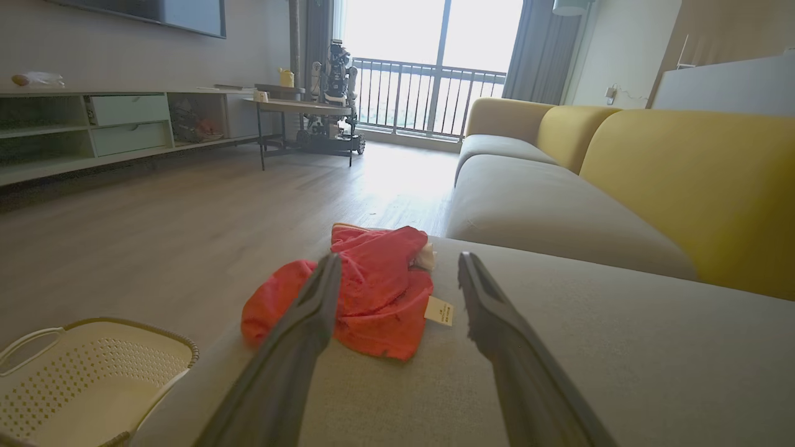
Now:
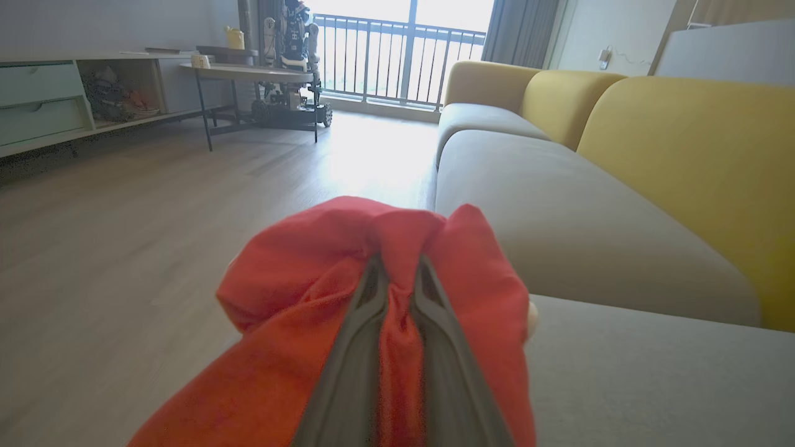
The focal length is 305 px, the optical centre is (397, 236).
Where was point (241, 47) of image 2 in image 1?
[291, 85]
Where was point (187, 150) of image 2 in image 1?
[243, 168]
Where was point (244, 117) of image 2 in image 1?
[290, 144]
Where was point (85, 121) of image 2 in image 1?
[167, 140]
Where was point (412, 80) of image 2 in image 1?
[437, 115]
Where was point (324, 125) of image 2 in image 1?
[357, 153]
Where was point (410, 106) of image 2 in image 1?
[435, 138]
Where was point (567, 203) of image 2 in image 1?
[547, 202]
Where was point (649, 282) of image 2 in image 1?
[600, 252]
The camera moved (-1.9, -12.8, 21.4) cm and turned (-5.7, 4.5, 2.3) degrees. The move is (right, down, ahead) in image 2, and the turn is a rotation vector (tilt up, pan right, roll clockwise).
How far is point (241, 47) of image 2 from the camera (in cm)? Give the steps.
Same point in image 1: (291, 85)
Lens distortion: small
Corrected for the turn = (291, 85) rotated by (5.7, -4.5, -2.3) degrees = (249, 45)
Shift in x = 249 - 241 = 8 px, too small to triangulate
Depth ≈ 242.6 cm
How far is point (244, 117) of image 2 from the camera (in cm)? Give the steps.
Same point in image 1: (290, 144)
Lens distortion: small
Corrected for the turn = (290, 144) rotated by (5.7, -4.5, -2.3) degrees = (253, 111)
Shift in x = 253 - 244 = 9 px, too small to triangulate
Depth ≈ 256.9 cm
